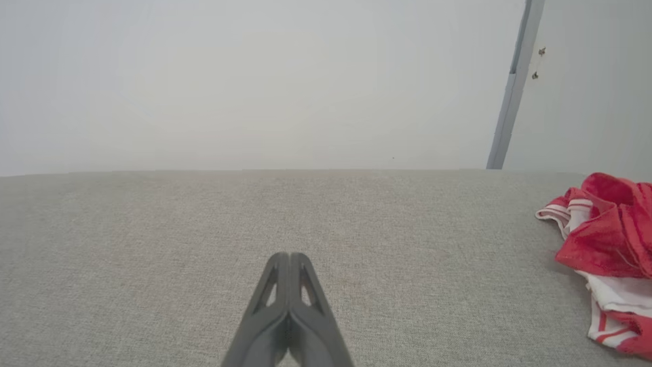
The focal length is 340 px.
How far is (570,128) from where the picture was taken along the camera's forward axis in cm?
68.6

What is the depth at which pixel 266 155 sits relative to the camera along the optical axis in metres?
0.640

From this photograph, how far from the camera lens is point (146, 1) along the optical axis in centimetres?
53.0

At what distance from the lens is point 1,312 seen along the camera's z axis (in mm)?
230

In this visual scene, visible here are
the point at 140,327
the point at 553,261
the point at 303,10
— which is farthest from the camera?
the point at 303,10

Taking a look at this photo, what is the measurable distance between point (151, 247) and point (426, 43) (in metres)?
0.503

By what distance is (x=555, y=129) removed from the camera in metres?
0.687

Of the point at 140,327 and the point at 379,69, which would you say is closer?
the point at 140,327

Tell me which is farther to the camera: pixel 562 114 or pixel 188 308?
pixel 562 114

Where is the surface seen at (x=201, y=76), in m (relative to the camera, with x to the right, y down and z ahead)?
(-0.220, -0.188, 0.582)

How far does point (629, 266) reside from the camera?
9.79 inches

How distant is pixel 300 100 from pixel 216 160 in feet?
0.658

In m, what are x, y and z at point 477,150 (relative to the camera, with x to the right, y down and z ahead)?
(0.264, -0.057, 0.635)

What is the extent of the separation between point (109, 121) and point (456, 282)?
65.5 centimetres

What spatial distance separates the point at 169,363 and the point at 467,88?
1.907 ft

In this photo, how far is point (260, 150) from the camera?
635 millimetres

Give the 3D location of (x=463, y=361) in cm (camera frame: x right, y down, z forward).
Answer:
(8.1, 10.5, 20.4)

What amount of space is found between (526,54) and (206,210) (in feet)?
1.953

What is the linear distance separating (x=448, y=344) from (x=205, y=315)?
161mm

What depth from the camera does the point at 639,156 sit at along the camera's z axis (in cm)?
70.3

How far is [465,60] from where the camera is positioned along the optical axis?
0.577 meters

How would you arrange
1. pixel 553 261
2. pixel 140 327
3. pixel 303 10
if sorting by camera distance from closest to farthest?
pixel 140 327, pixel 553 261, pixel 303 10

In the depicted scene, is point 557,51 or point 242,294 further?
point 557,51
